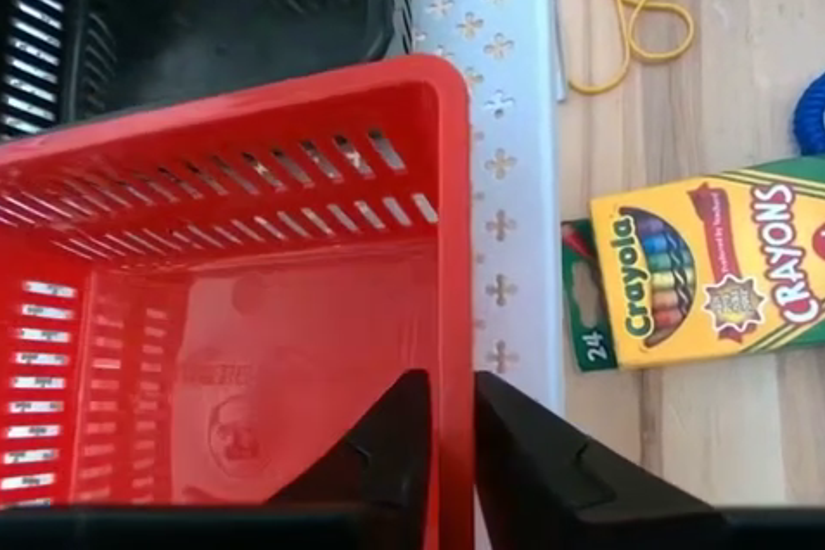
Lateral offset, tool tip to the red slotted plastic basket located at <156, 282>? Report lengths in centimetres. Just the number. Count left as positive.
9.1
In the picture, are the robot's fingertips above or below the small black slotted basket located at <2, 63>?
below
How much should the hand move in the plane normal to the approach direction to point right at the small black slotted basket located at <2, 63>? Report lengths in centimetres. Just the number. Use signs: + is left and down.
(13.8, -6.7)
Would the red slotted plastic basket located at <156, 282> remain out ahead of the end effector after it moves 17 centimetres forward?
no
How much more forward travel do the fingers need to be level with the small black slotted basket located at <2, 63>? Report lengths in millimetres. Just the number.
96
